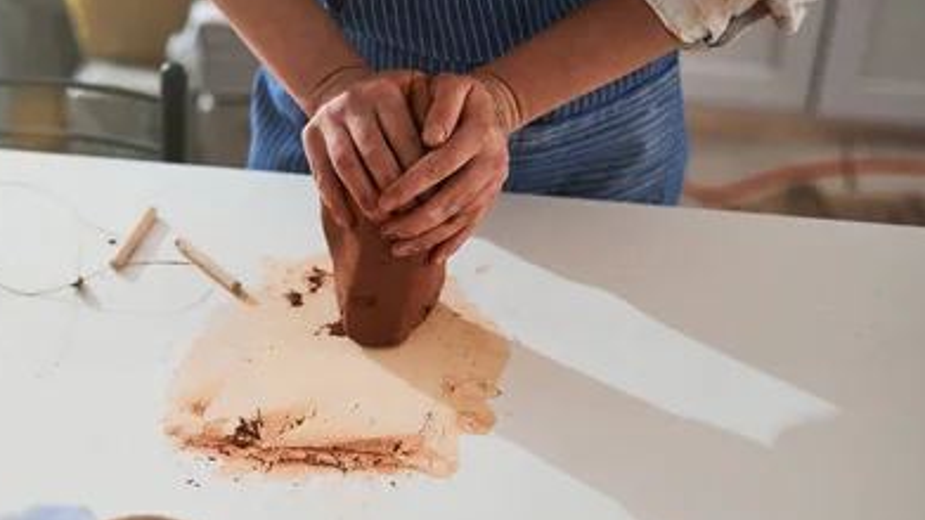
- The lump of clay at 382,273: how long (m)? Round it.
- 0.2m
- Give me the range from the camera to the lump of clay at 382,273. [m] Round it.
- 1.4m
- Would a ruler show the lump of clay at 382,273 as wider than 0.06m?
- Yes
